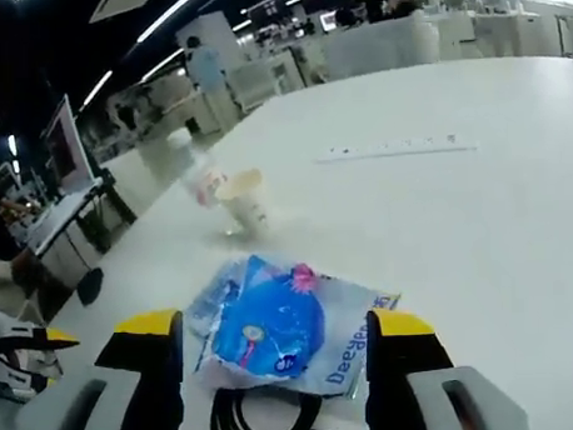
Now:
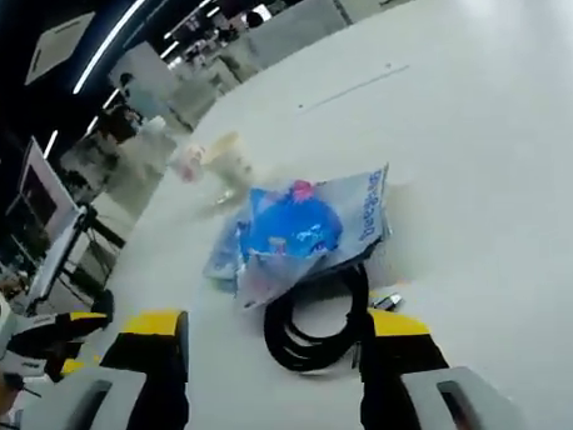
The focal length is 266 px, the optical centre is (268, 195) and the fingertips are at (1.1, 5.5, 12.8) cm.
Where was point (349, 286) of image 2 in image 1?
[302, 406]
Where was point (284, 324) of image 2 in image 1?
[234, 407]
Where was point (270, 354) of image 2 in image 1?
out of view
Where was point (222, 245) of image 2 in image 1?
[207, 294]
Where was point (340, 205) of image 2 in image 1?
[334, 316]
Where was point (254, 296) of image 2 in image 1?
[210, 382]
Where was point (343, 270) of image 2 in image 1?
[301, 393]
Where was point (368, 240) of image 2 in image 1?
[331, 388]
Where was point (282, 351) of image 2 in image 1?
out of view
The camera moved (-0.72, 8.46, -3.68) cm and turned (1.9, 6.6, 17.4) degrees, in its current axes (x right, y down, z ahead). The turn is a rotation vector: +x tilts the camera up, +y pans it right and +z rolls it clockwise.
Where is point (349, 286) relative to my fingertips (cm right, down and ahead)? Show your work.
Match in image 1: (302, 406)
Lens distortion: too large to triangulate
Depth ≈ 19.5 cm
Right of the camera ≈ 6.4 cm
Down from the camera ≈ 7.3 cm
From the fingertips = (right, down, depth) − fingertips = (6.4, 7.3, 19.5) − (1.1, 5.5, 12.8) = (5.3, 1.8, 6.7) cm
Is that point where the fingertips would close? no
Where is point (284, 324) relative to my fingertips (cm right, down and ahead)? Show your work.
Match in image 1: (234, 407)
Lens distortion: too large to triangulate
Depth ≈ 21.0 cm
Right of the camera ≈ 1.4 cm
Down from the camera ≈ 11.2 cm
From the fingertips = (right, down, depth) − fingertips = (1.4, 11.2, 21.0) − (1.1, 5.5, 12.8) = (0.3, 5.7, 8.2) cm
Is that point where the fingertips would close? no
